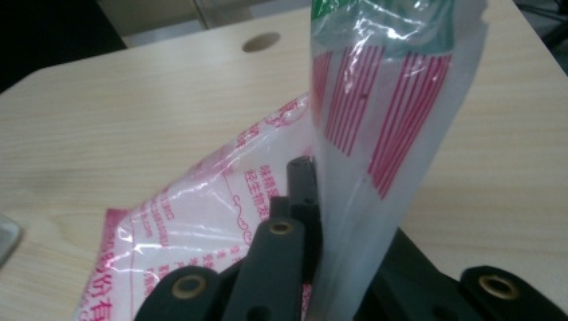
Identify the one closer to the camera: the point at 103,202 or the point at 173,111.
The point at 103,202
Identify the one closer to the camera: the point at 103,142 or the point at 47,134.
The point at 103,142
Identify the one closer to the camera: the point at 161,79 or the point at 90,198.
The point at 90,198
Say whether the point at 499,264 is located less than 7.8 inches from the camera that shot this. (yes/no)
Yes
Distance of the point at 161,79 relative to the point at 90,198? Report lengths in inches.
Roughly 7.9 inches
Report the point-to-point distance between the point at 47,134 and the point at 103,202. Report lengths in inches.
Roughly 8.3 inches
